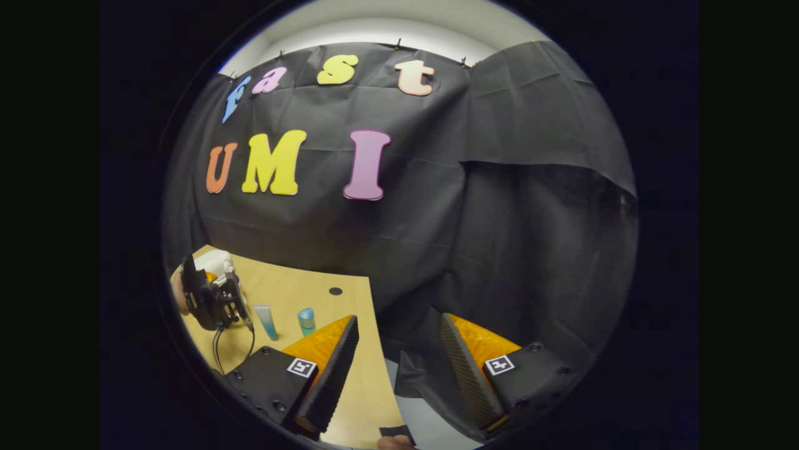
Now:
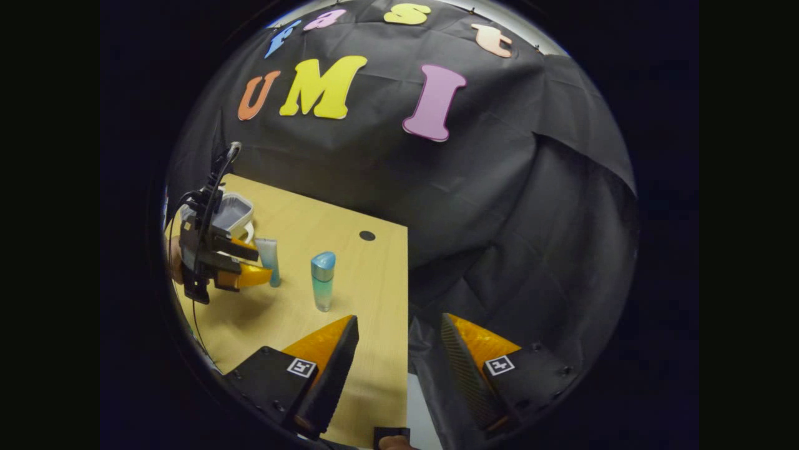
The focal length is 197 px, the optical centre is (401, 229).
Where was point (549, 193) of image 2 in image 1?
[483, 216]
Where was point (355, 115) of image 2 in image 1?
[304, 190]
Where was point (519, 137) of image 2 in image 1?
[448, 171]
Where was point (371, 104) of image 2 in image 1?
[315, 178]
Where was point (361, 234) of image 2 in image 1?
[330, 290]
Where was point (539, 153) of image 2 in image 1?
[469, 179]
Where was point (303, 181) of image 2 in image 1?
[272, 251]
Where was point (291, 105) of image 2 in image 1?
[251, 183]
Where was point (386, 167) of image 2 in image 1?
[338, 229]
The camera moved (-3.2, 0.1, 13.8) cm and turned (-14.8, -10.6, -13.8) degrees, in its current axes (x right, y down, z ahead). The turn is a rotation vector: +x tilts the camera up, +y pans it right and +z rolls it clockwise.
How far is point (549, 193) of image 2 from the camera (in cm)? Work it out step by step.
In image 1: (483, 216)
Lens distortion: too large to triangulate
Estimated depth ≈ 65.2 cm
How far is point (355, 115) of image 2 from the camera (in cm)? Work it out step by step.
In image 1: (304, 190)
Lens distortion: too large to triangulate
Estimated depth ≈ 58.4 cm
